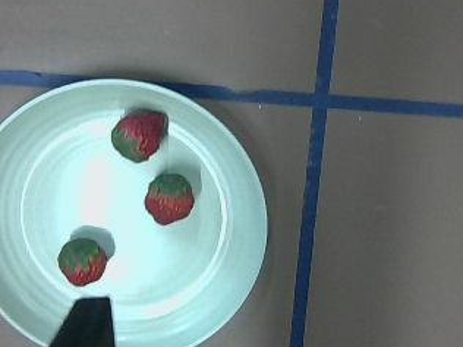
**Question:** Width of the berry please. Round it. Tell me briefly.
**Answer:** It measures about 0.03 metres.

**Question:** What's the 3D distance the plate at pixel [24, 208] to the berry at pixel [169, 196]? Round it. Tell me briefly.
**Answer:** Around 0.10 metres.

